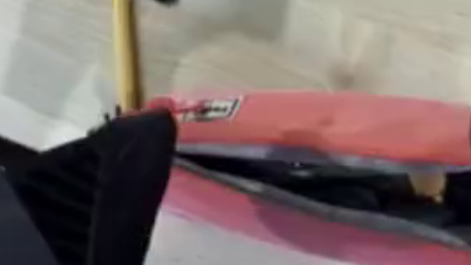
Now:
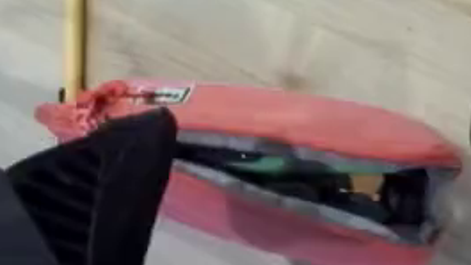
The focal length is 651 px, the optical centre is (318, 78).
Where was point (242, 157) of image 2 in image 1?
[295, 166]
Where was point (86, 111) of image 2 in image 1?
hidden
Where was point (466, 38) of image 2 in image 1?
out of view
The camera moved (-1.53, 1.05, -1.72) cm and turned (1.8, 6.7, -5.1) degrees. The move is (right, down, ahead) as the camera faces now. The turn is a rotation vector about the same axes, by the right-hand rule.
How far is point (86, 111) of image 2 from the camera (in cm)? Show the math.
Match in image 1: hidden, so can't triangulate
Depth ≈ 33.1 cm
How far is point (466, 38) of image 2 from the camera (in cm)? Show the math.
Match in image 1: out of view, so can't triangulate
Depth ≈ 39.7 cm
